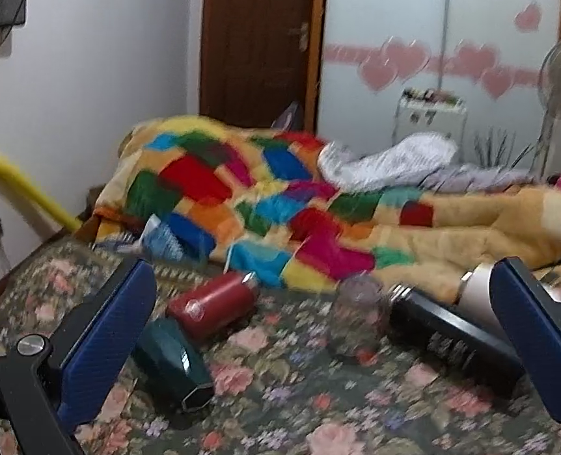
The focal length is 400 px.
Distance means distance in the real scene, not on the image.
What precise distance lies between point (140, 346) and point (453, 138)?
1.904 m

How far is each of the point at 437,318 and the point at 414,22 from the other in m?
2.057

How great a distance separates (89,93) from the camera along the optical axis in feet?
5.601

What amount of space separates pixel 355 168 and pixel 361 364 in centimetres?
82.6

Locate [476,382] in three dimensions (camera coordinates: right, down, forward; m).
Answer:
(0.224, 0.198, 0.415)

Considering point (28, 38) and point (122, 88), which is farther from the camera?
point (122, 88)

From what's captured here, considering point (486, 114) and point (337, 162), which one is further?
point (486, 114)

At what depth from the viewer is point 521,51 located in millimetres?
1892

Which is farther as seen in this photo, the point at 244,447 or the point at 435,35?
the point at 435,35

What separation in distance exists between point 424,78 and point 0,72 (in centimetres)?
213.6

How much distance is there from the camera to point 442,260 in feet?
2.651

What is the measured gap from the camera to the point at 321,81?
2219 mm

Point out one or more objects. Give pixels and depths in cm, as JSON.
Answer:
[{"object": "patchwork quilt", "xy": [355, 216], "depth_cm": 97.3}, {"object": "bed", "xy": [322, 443], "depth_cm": 36.6}]

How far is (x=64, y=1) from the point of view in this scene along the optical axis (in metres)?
1.319

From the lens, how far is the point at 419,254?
833mm

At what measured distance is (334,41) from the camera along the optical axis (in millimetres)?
2100

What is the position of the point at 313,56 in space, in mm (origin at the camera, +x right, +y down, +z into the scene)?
(179, -968, 2127)

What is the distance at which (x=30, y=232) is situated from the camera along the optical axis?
1.439 m
